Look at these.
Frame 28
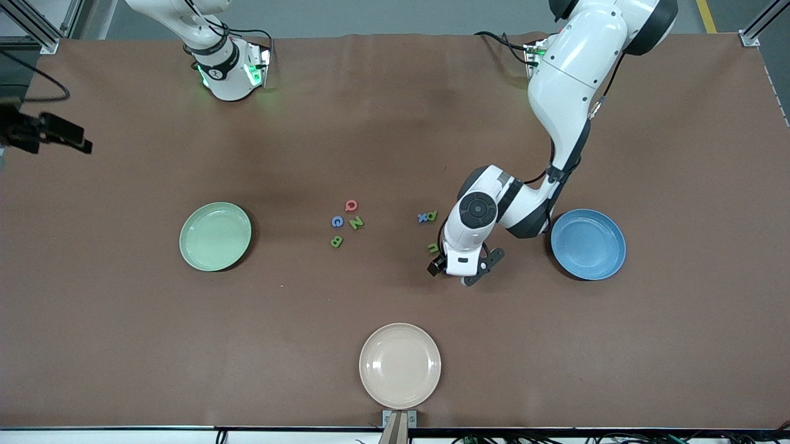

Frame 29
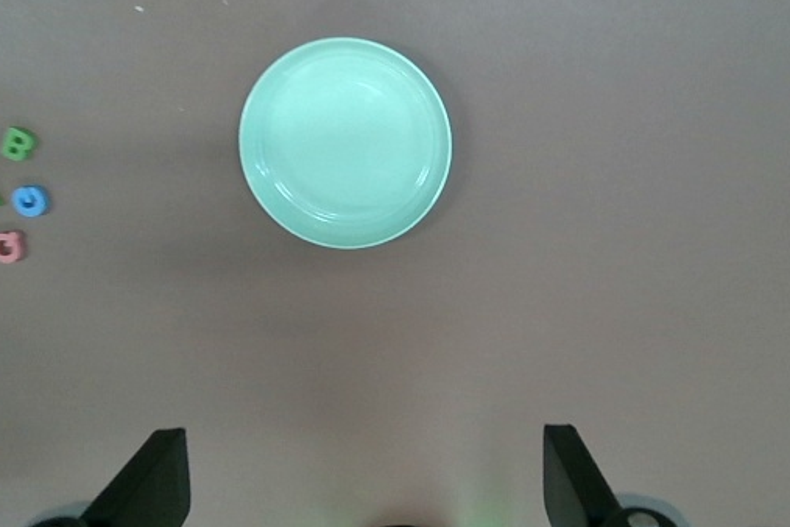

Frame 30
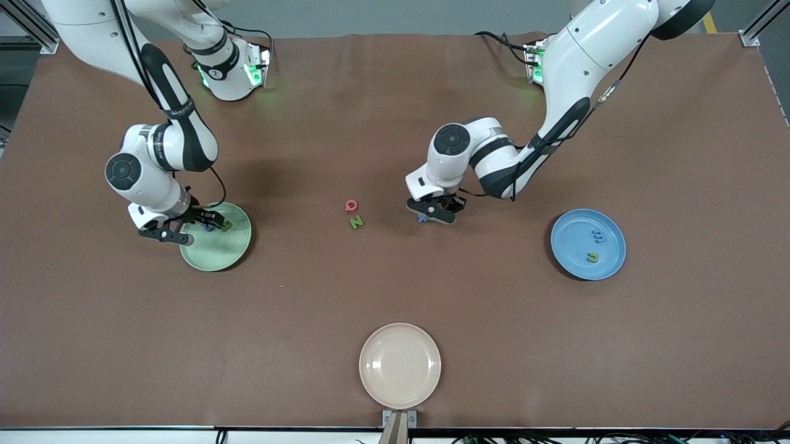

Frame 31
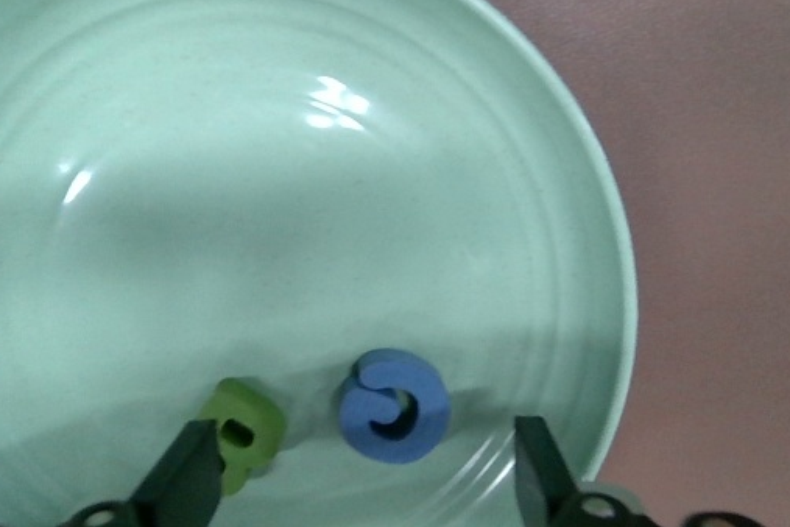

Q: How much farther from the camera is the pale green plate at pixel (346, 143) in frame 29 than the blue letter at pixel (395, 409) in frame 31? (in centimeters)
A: 41
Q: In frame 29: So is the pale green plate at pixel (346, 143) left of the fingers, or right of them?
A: left
